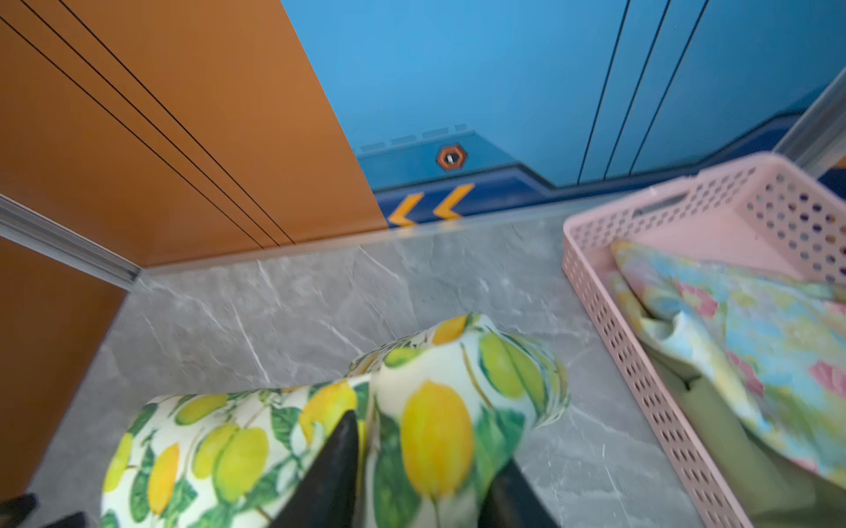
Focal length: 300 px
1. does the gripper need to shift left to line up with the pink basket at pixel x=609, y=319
no
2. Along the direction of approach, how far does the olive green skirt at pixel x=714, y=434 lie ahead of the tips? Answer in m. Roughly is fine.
0.09 m
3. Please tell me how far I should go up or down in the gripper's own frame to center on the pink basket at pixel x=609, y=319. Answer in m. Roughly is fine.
0.12 m down
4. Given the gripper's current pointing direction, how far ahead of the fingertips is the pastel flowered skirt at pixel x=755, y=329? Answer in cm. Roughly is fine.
19 cm
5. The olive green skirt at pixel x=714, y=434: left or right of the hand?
right
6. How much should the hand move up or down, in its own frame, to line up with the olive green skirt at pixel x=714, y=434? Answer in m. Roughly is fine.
0.13 m down
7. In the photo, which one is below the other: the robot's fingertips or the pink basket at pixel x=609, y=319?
the robot's fingertips
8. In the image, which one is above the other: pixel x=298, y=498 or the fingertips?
the fingertips
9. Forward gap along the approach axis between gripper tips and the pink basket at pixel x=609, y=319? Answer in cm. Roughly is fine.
21 cm
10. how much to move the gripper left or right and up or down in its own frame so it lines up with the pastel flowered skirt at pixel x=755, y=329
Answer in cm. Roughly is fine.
36 cm right, 11 cm down
